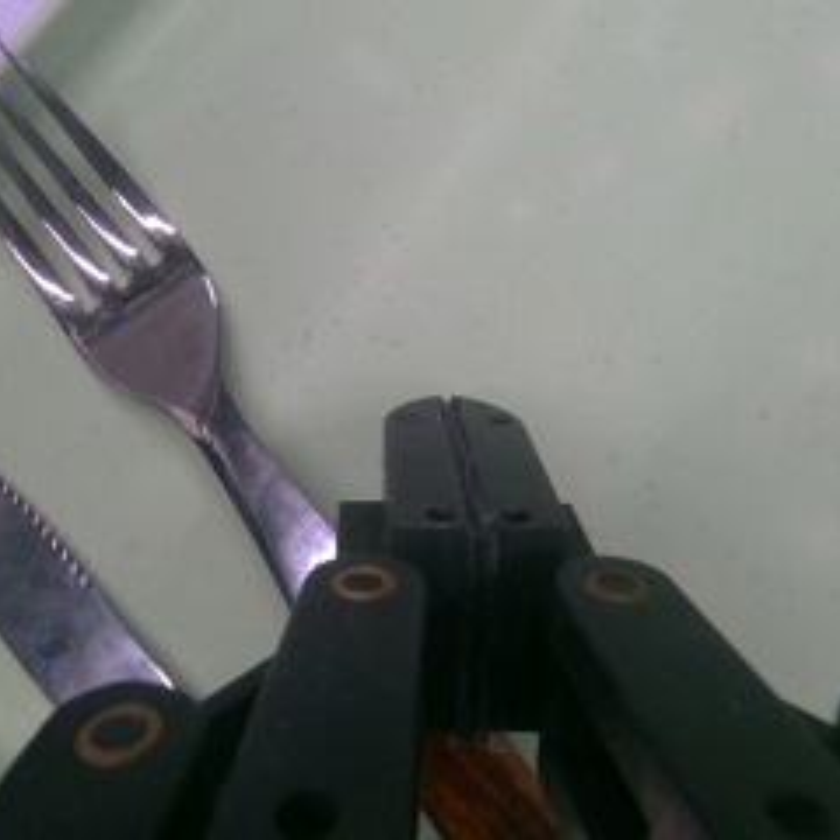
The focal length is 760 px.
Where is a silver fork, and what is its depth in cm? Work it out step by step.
Location: (141, 327)
Endpoints: (82, 356), (202, 266)
Span in pixels = sqrt((202 - 82)^2 + (356 - 266)^2) = 150 px
Actual span ≈ 2.4 cm
Depth = focal length * actual span / span in pixels = 760 * 2.4 / 150 = 12.2 cm
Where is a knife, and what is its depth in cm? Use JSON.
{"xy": [8, 558], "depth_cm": 11.6}
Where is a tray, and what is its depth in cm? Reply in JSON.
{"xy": [708, 232], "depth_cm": 11.8}
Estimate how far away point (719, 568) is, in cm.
10.7
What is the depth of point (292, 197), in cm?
12.5
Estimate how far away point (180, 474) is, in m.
0.12
